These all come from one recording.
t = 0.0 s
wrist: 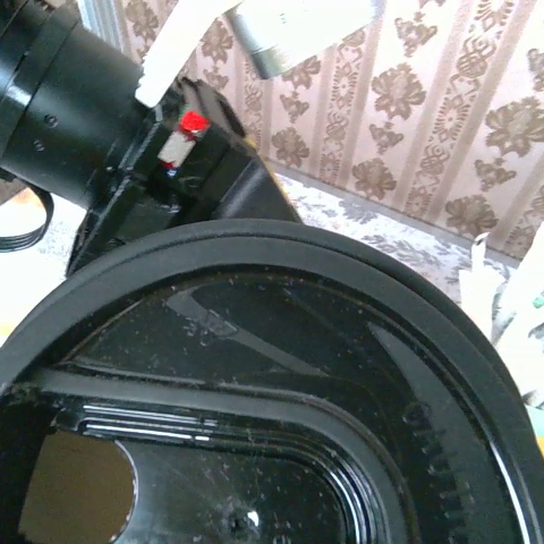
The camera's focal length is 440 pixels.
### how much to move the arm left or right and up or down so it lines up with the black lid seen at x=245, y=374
To line the gripper up with the black lid seen at x=245, y=374, it should move 0.000 meters to the right and 0.024 meters up.

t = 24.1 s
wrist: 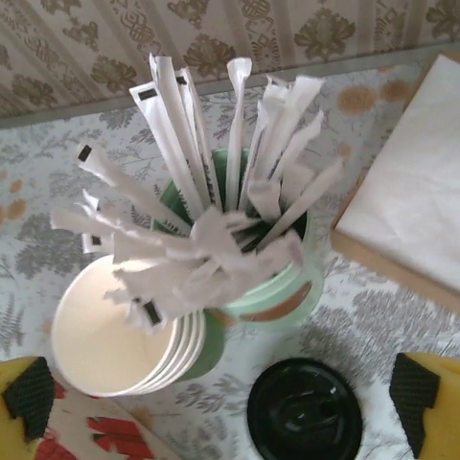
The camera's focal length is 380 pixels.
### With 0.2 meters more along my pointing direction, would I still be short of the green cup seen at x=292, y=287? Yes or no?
no

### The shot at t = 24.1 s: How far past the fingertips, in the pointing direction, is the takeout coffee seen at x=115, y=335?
The fingertips would draw level with the takeout coffee seen at x=115, y=335 after a forward move of 0.122 meters.

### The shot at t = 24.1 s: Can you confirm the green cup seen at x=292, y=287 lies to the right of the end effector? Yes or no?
yes

